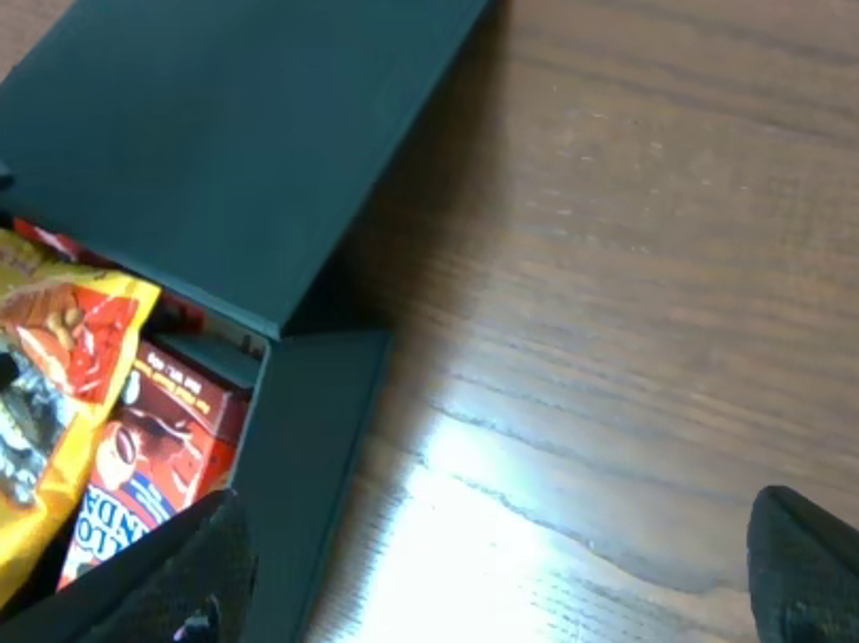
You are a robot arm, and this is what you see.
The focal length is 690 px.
**Compute the x-y correction (end-effector frame, no approach) needed to point the gripper at the container at (x=261, y=102). Give it in centimetres. Round it.**
left: 9, up: 3

**How much more must the gripper move forward for its fingers to be level with the container at (x=261, y=102)? Give it in centimetres. Round it. Just the number.**
21

